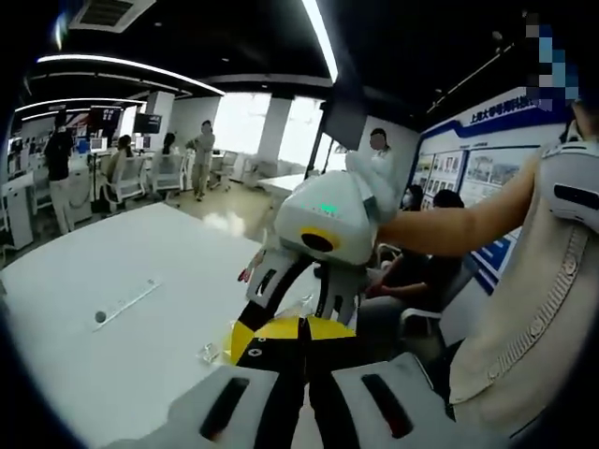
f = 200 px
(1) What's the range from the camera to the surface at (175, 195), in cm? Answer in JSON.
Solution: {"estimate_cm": 327.4}
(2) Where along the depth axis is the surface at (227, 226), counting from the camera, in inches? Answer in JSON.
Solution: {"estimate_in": 105.6}
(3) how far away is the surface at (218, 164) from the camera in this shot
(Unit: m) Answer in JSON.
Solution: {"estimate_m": 4.278}
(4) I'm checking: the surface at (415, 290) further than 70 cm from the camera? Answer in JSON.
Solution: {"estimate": true}
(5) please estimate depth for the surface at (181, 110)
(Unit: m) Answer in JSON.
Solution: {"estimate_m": 4.630}
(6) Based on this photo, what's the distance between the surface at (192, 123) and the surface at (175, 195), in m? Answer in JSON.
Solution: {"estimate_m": 2.961}
